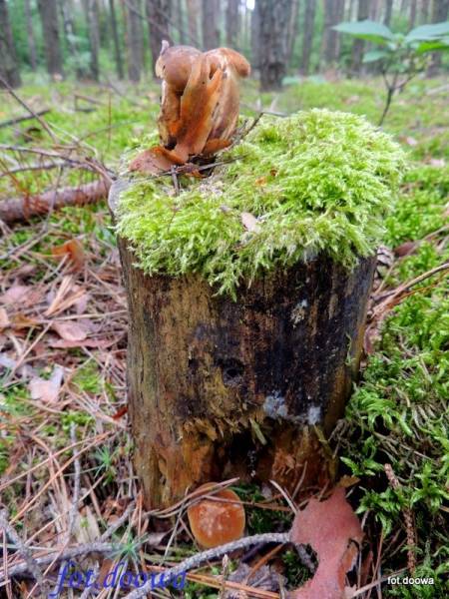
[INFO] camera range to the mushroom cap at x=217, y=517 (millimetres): 384
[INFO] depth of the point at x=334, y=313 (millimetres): 345
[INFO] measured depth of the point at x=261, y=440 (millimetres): 382
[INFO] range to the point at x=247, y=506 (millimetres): 401
